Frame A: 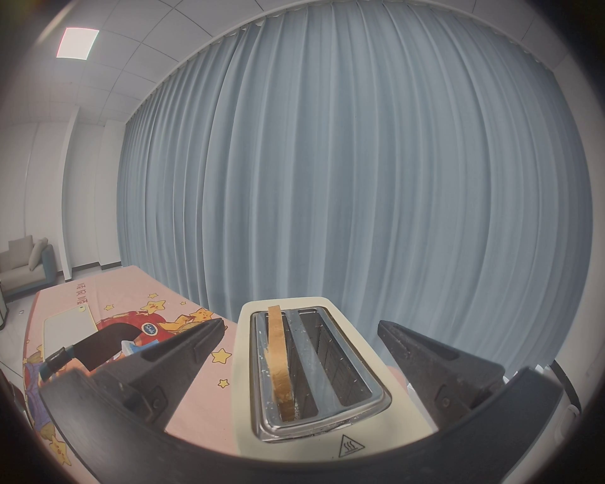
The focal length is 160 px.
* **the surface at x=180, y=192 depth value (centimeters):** 111
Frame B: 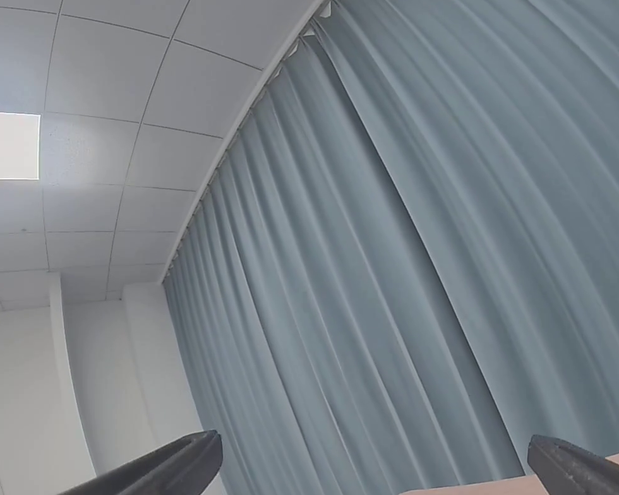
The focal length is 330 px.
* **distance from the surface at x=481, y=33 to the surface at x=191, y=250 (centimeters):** 272
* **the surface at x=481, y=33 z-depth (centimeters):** 95
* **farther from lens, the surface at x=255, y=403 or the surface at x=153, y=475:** surface at x=255, y=403
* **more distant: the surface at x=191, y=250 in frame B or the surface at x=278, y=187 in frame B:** surface at x=191, y=250 in frame B
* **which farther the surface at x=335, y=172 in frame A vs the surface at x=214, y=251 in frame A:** surface at x=214, y=251 in frame A
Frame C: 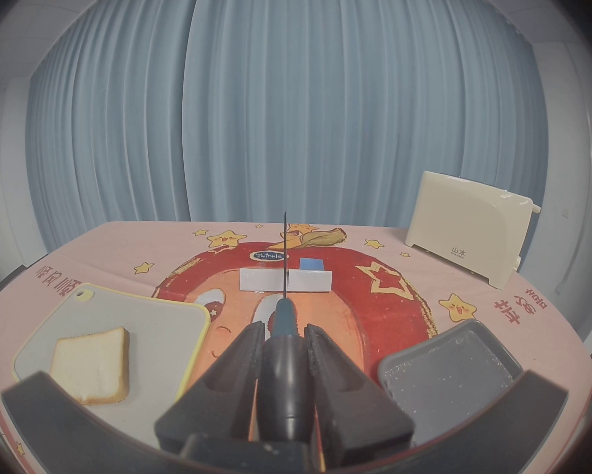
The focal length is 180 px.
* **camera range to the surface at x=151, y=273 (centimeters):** 23
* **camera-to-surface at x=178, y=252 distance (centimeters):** 29
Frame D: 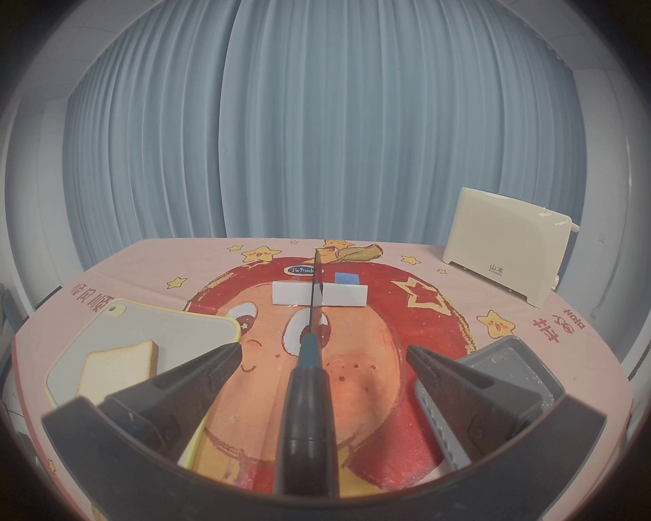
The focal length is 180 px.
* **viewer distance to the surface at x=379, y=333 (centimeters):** 17
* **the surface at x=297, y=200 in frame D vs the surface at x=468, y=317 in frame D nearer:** surface at x=468, y=317 in frame D
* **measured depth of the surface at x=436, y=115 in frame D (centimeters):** 64
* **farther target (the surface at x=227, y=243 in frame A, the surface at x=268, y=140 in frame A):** surface at x=227, y=243 in frame A
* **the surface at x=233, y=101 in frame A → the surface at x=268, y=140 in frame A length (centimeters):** 50
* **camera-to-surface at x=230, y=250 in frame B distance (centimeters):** 234
